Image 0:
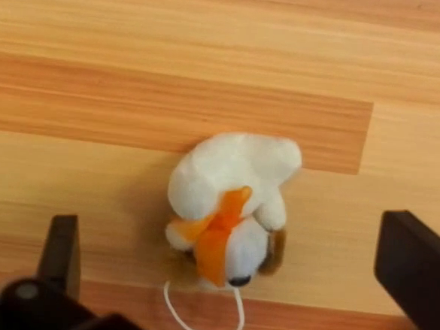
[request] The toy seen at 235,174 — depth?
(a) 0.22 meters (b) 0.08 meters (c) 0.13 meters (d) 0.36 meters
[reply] a
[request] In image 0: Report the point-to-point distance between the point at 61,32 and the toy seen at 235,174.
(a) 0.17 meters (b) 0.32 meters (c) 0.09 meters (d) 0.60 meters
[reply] c
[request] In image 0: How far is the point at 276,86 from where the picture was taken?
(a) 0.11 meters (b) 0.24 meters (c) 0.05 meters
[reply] b
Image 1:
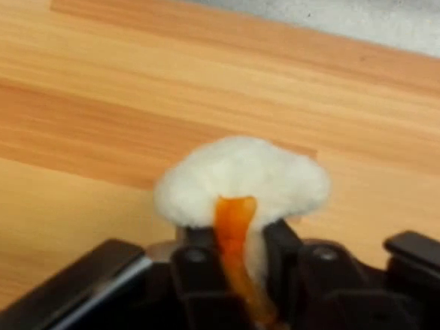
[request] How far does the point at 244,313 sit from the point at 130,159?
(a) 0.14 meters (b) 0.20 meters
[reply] a
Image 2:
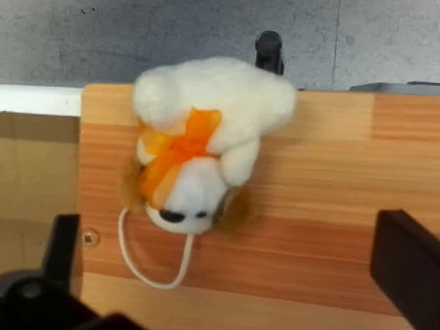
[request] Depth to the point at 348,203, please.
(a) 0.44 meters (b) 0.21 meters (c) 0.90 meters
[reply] b
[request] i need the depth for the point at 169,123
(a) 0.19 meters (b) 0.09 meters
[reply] a
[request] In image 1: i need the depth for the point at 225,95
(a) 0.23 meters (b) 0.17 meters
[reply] a
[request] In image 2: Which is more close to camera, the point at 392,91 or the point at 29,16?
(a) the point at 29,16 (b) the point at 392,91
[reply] b
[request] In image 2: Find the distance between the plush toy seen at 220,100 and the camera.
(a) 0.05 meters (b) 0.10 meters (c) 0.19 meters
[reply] c
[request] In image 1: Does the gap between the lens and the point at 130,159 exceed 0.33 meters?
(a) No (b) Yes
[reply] a
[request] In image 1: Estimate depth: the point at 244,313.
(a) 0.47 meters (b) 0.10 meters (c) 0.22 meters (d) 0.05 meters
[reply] b
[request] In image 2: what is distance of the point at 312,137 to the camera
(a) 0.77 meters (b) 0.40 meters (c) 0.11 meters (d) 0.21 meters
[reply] d
